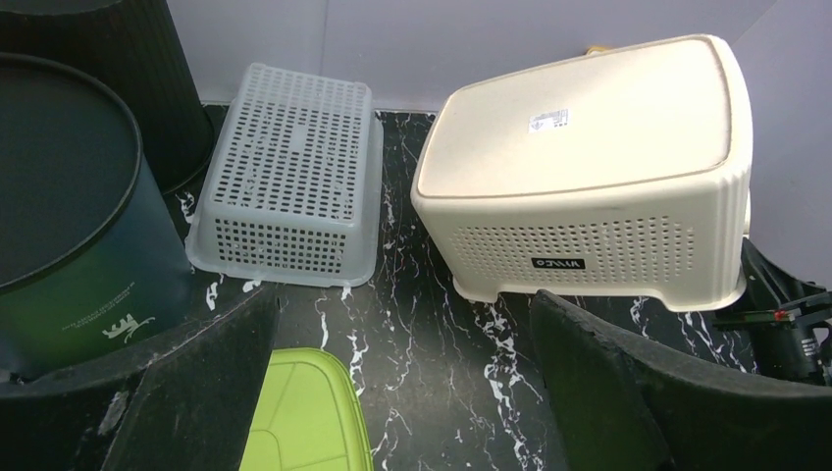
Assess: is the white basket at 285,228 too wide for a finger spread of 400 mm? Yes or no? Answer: No
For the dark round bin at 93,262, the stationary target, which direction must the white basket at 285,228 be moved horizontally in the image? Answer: Left
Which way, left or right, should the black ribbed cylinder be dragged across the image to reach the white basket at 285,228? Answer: Right
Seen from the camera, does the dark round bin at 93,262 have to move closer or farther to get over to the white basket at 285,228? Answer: Farther
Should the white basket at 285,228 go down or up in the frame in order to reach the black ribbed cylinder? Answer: Up
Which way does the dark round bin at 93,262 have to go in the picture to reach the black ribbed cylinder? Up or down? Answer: Up
